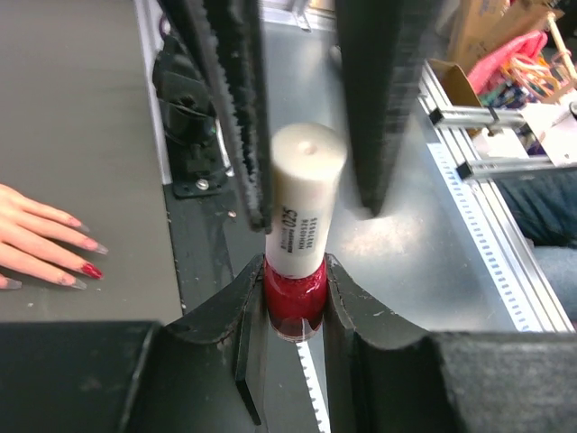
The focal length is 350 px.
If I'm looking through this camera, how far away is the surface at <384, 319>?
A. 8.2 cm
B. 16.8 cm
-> A
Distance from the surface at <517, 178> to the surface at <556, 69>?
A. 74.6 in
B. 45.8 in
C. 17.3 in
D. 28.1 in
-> A
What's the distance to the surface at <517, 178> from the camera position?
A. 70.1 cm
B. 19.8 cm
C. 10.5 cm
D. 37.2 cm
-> A
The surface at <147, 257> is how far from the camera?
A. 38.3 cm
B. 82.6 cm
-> A
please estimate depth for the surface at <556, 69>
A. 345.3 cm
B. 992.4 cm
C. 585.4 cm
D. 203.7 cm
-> D
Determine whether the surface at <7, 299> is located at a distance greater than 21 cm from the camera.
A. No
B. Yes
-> B
